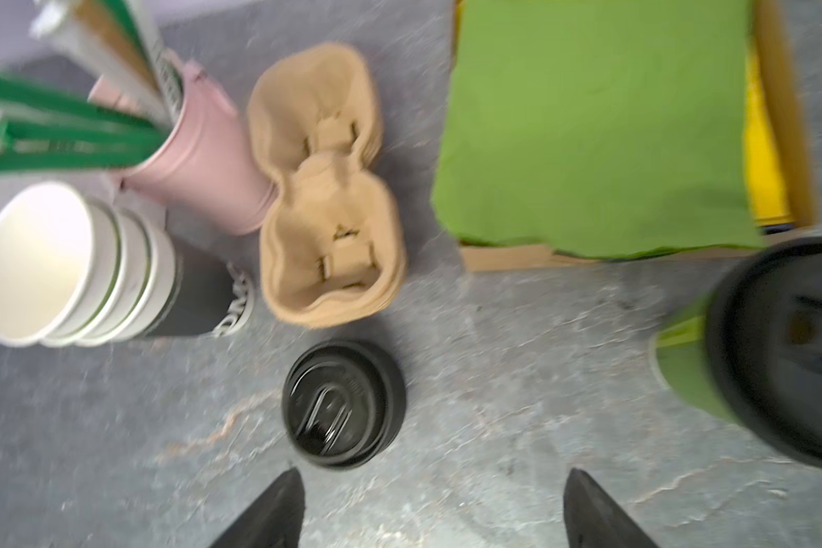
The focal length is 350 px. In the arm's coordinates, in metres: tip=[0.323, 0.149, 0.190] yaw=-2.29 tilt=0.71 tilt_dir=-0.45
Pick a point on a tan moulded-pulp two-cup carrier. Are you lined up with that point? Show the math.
Tan moulded-pulp two-cup carrier: pixel (326, 205)
Where the gripper would land, going straight down: (484, 413)
Gap right in the image ≈ -0.113 m
Gap up in the image ≈ 0.149 m
Image right, in the arm's axes = (cos(yaw), sin(yaw)) = (cos(-2.29), sin(-2.29)) = (-0.659, -0.752)
Image up, in the arm's axes = (-sin(yaw), cos(yaw)) = (0.752, -0.659)
Move = gap right × image right + gap up × image up = -0.113 × (-0.659, -0.752) + 0.149 × (0.752, -0.659) = (0.187, -0.013) m
Goal = tip + move = (0.323, 0.149) + (0.187, -0.013) = (0.510, 0.136) m
Distance to move = √(0.187² + (-0.013)²) = 0.187 m
Lined up (within 0.02 m)? 0.187 ≥ 0.02, so no
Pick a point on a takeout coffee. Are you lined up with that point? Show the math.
Takeout coffee: pixel (805, 357)
Where the gripper would land, going straight down: (484, 413)
Gap right in the image ≈ 0.132 m
Gap up in the image ≈ 0.033 m
Image right, in the arm's axes = (cos(yaw), sin(yaw)) = (cos(-2.29), sin(-2.29)) = (-0.659, -0.752)
Image up, in the arm's axes = (-sin(yaw), cos(yaw)) = (0.752, -0.659)
Move = gap right × image right + gap up × image up = 0.132 × (-0.659, -0.752) + 0.033 × (0.752, -0.659) = (-0.062, -0.121) m
Goal = tip + move = (0.323, 0.149) + (-0.062, -0.121) = (0.261, 0.028) m
Distance to move = √((-0.062)² + (-0.121)²) = 0.136 m
Lined up (within 0.02 m)? 0.136 ≥ 0.02, so no
